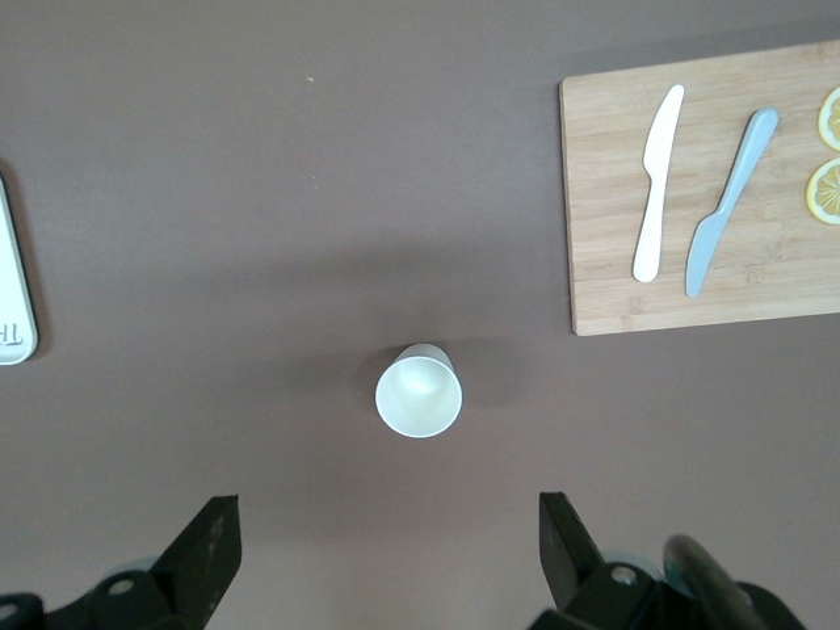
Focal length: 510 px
Looking down the gripper's axis, the fingertips are behind the cup @ (418, 390) by 33.3 centimeters.
Lining my fingers up with the cup @ (418, 390) takes a sideways move of 0.9 centimeters right.
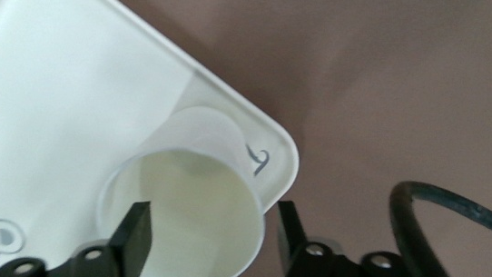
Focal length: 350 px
Looking down the gripper's axis, the fingertips are behind the cup @ (191, 168) by 7.2 centimeters.
Lining my fingers up with the cup @ (191, 168) takes a sideways move of 1.9 centimeters left.
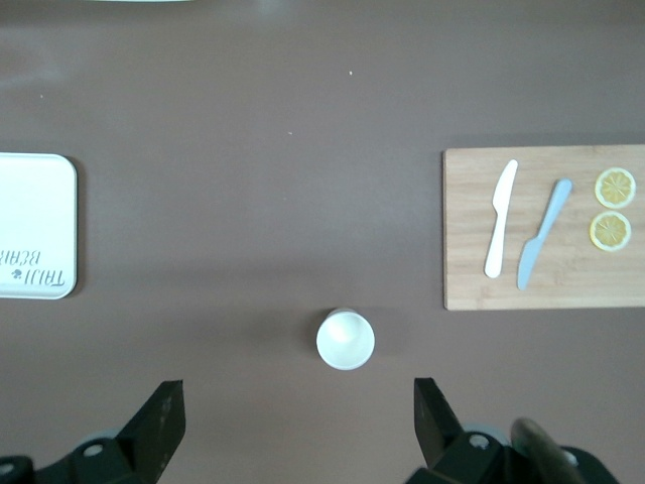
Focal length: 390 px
Looking down the gripper's axis, the fingertips are behind the cup @ (346, 335) by 39.0 centimeters.
Lining my fingers up with the cup @ (346, 335) takes a sideways move of 4.6 centimeters right.
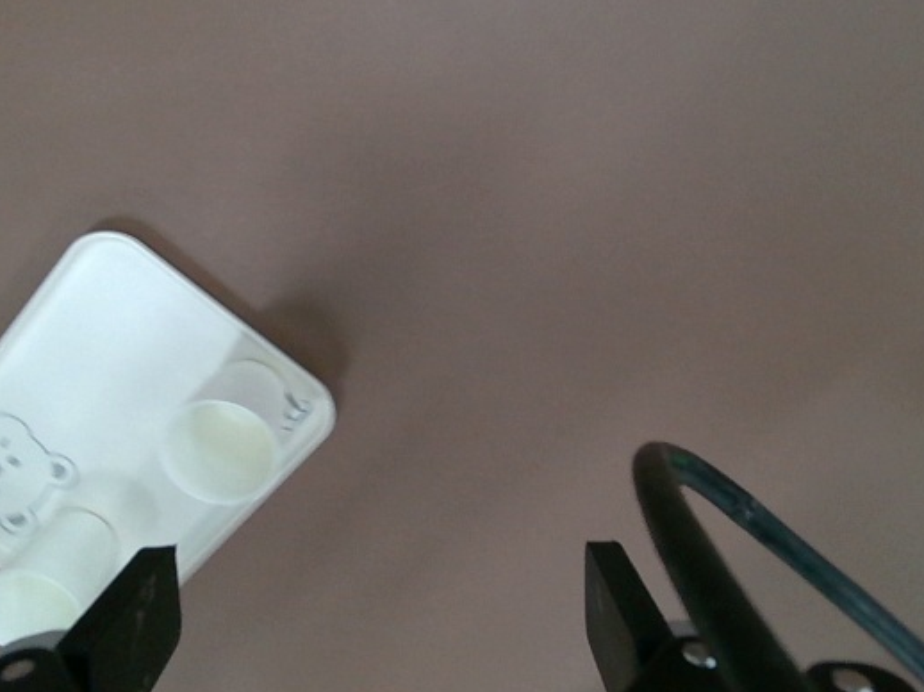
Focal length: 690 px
Looking down the gripper's axis, the fingertips are behind the cup @ (40, 593) by 28.0 centimeters.
Lining my fingers up with the cup @ (40, 593) takes a sideways move of 24.6 centimeters left.
